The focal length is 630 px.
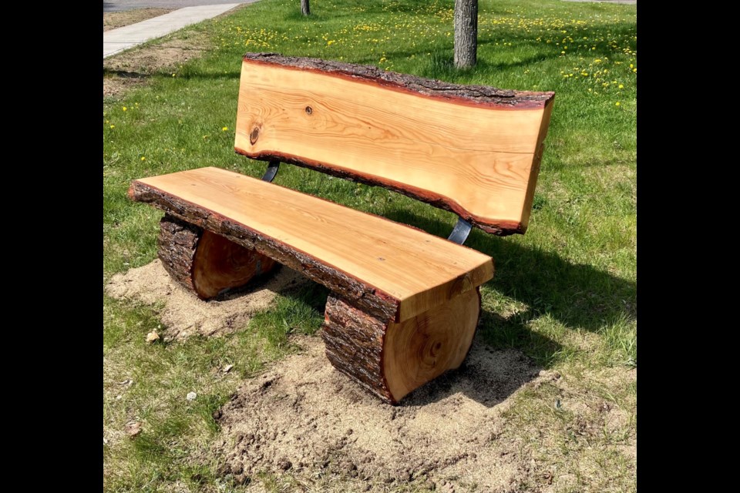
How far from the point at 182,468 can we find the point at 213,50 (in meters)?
8.53

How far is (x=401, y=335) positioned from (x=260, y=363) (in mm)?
759

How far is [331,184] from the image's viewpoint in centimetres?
451

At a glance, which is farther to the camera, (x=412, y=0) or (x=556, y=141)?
(x=412, y=0)

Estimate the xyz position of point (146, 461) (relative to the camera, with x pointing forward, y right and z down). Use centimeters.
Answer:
(224, -80, 76)

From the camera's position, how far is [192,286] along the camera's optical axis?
3.21m

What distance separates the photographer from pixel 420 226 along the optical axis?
386cm

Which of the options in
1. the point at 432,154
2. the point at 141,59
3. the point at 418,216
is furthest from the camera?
the point at 141,59

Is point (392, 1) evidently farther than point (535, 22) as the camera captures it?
Yes

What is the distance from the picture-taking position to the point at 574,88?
6.06 metres

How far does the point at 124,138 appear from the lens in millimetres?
5551

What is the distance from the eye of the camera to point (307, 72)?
10.3 feet

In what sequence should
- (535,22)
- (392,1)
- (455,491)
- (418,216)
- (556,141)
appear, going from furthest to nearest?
(392,1)
(535,22)
(556,141)
(418,216)
(455,491)

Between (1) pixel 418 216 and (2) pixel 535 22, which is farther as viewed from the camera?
(2) pixel 535 22

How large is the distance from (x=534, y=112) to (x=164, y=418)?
5.95 ft

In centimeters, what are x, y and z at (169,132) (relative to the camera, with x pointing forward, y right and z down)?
(564, -180, -102)

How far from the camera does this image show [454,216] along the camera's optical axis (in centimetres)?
397

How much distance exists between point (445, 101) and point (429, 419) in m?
1.26

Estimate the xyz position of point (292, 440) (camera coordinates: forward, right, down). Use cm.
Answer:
(234, -29, 72)

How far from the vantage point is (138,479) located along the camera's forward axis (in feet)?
7.11

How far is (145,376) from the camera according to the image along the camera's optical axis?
271 cm

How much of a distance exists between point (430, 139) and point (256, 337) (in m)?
1.22

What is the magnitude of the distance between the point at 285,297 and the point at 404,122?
1.14m
